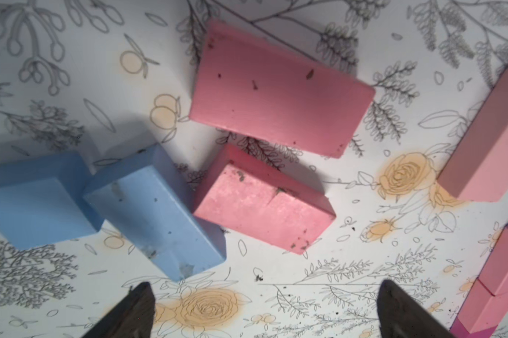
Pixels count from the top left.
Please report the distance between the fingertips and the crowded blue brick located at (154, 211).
5.1 cm

